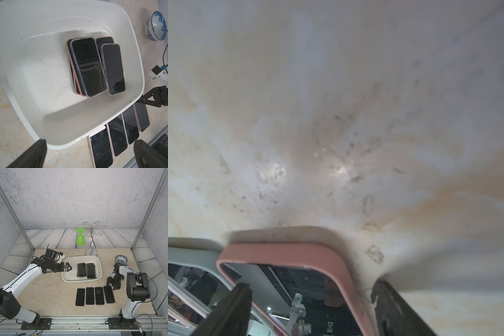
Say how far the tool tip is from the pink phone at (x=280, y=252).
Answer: 0.9 in.
